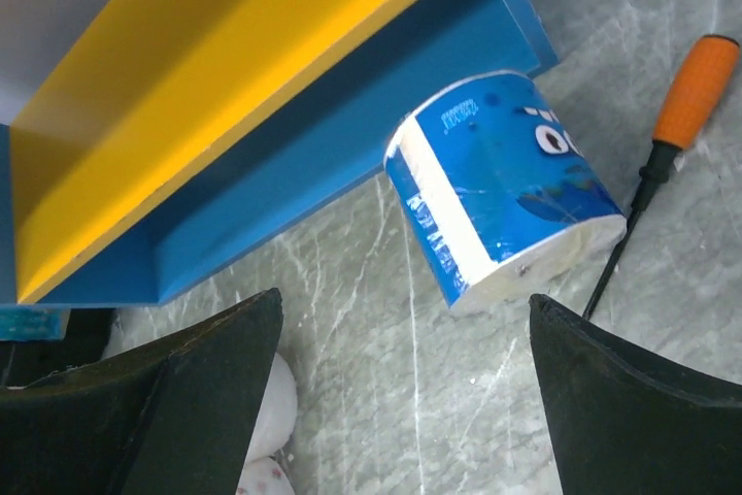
Robot, how far are your fingertips from the blue-wrapped paper towel roll at (512, 211)?

3.6 inches

Quick one: depth of the screwdriver at (701, 81)?

10.1 inches

How should I move, left or right, to get my gripper in line with the screwdriver at (701, 81)?

right

